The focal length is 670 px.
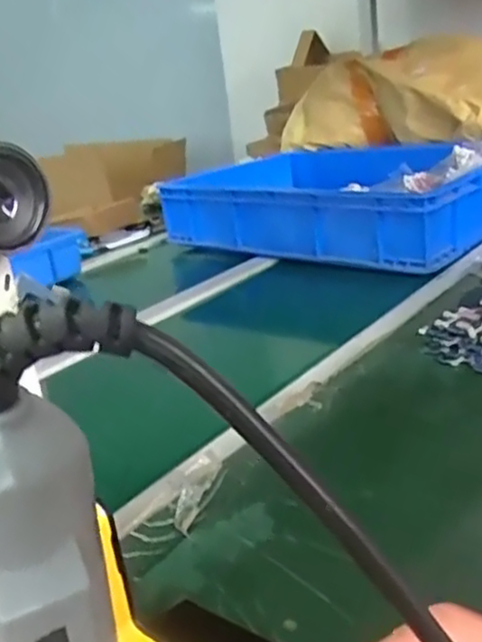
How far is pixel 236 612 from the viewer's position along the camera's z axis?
40.2 centimetres

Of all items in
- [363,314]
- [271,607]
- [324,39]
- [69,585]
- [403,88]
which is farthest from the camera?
[324,39]

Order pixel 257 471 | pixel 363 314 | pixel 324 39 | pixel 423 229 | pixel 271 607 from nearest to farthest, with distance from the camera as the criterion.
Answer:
pixel 271 607 → pixel 257 471 → pixel 423 229 → pixel 363 314 → pixel 324 39

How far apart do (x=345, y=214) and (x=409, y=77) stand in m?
0.507

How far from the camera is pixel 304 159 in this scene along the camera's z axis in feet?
4.788

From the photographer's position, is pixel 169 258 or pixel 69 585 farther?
pixel 169 258

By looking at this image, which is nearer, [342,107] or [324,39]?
[342,107]

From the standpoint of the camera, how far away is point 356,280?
1.073 meters

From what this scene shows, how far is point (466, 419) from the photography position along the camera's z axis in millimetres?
592

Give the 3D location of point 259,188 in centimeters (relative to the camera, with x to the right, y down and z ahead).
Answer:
(3.1, -22.4, 114.7)

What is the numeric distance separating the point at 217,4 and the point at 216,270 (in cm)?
175.3

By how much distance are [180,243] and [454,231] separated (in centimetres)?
53.4

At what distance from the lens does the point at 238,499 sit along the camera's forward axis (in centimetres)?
50.8

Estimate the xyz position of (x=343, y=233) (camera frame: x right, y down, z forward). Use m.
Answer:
(0.158, -0.135, 1.042)

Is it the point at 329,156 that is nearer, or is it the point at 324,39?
the point at 329,156

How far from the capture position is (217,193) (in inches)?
46.11

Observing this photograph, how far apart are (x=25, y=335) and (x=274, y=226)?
3.429 feet

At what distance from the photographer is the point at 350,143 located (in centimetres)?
151.1

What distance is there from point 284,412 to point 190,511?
15.2 cm

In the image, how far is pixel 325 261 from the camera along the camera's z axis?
1089 mm

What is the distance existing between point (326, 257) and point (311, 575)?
71.5cm

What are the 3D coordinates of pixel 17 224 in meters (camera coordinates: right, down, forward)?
(-0.114, -0.049, 0.344)

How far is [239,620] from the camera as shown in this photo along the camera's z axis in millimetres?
396
